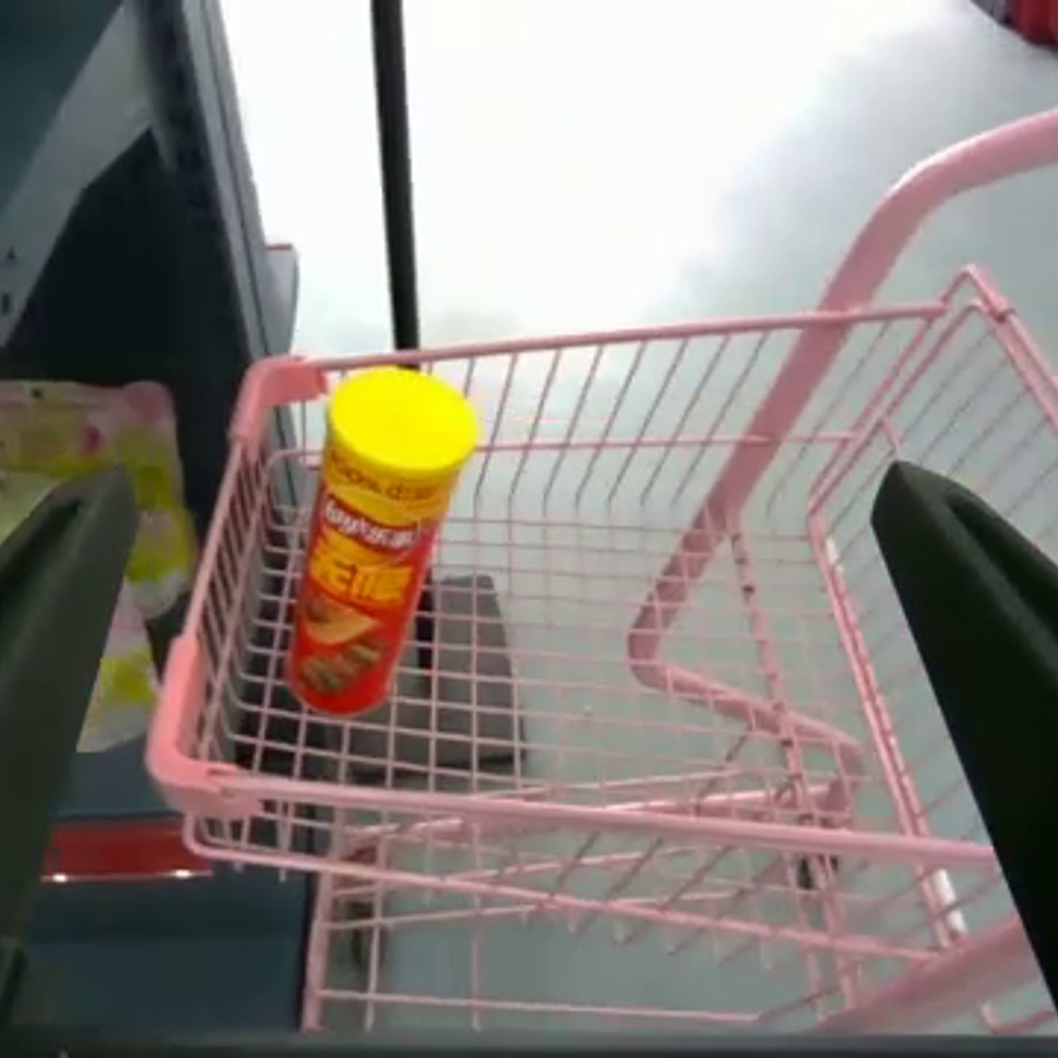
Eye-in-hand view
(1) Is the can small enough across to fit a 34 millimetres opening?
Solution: No.
